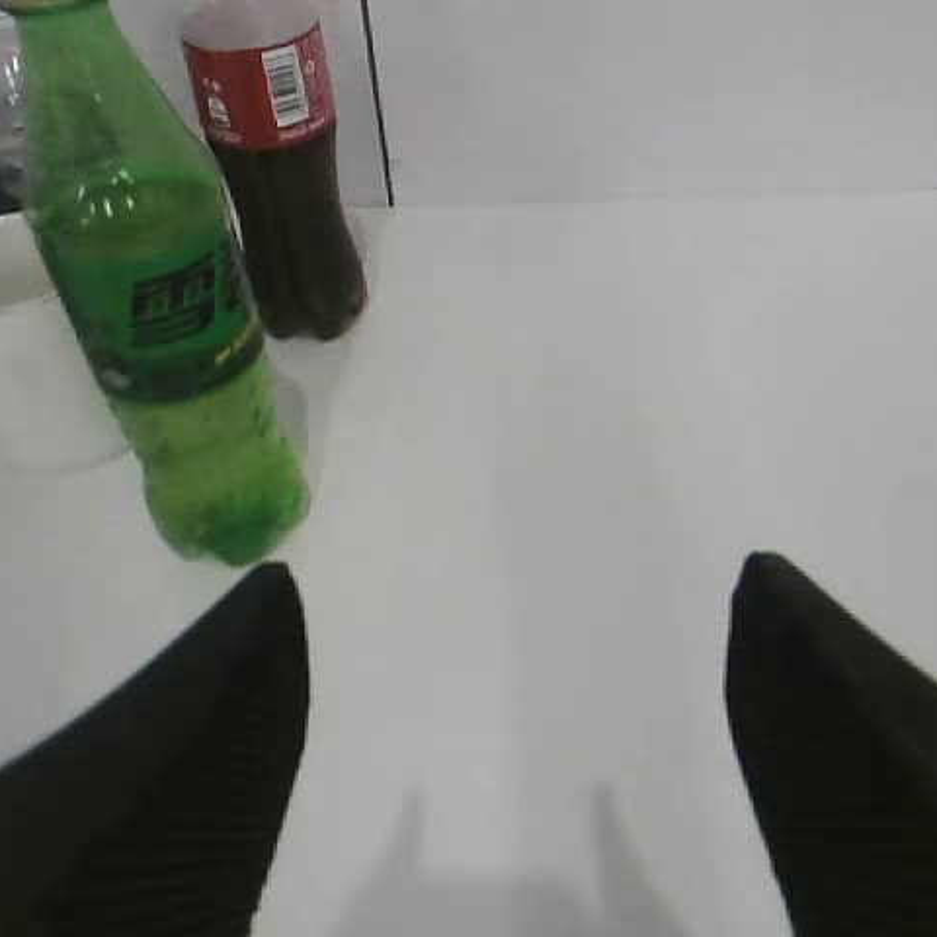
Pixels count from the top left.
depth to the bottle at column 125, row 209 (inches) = 11
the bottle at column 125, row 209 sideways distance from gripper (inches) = left: 4
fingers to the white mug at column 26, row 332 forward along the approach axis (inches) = 11
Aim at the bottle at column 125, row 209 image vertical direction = up
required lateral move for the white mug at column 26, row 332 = left
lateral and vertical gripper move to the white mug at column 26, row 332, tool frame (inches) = left: 8, down: 2
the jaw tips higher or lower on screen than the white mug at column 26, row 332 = lower
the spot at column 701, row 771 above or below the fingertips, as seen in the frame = below
